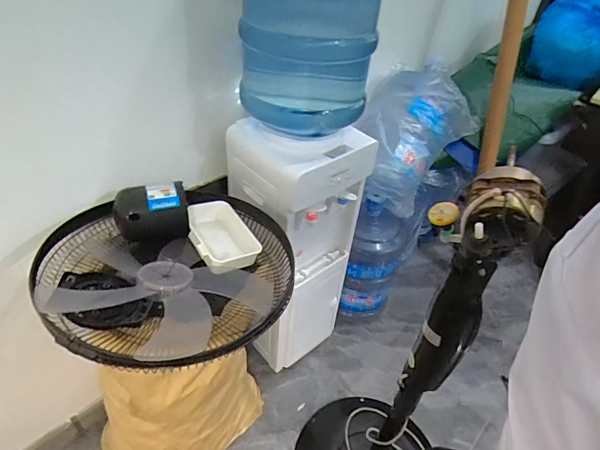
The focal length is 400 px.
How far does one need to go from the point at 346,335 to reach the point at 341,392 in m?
0.214

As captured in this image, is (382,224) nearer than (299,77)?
No

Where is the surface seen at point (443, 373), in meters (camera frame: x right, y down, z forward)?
(0.247, 0.255, 0.686)

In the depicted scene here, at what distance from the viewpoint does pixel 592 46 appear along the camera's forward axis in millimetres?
1363

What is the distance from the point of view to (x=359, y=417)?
116.7cm

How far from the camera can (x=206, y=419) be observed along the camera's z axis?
2.776ft

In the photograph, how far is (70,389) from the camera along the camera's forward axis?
109.9cm

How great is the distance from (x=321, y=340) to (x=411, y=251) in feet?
1.767

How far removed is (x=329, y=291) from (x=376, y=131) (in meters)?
0.506

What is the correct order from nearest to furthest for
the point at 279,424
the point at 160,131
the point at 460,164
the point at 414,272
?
1. the point at 160,131
2. the point at 279,424
3. the point at 460,164
4. the point at 414,272

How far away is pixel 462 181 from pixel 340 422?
3.304 ft

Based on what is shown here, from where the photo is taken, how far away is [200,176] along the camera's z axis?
106.3 cm

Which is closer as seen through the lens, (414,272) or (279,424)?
(279,424)

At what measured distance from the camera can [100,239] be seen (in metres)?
0.783

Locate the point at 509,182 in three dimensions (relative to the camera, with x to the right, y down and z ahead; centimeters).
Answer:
(22.9, -4.7, 43.7)

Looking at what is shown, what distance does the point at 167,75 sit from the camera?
2.880ft

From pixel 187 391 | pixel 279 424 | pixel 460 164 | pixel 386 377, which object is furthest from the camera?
pixel 460 164

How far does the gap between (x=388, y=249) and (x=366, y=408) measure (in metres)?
0.479

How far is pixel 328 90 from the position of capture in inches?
34.16

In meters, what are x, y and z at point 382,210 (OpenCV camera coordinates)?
(0.256, -0.046, 1.241)

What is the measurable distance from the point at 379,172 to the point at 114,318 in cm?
78.9

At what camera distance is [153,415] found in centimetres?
76.2

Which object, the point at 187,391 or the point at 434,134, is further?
the point at 434,134
